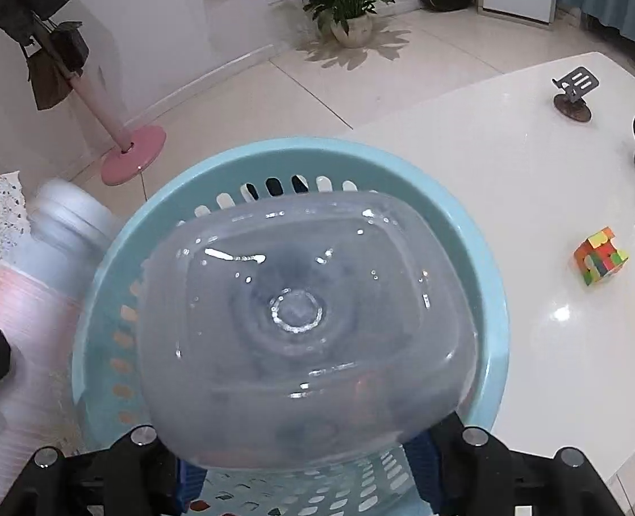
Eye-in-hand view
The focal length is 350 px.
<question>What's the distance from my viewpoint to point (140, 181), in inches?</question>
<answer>52.7 in</answer>
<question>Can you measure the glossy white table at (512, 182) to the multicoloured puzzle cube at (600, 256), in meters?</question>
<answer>0.194 m</answer>
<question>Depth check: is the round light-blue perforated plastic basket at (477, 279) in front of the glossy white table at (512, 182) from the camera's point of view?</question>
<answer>yes</answer>
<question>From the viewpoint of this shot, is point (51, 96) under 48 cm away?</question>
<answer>no</answer>
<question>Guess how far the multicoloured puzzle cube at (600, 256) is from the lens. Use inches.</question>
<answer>14.0 in</answer>
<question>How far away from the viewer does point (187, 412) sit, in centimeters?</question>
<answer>6.7 cm</answer>
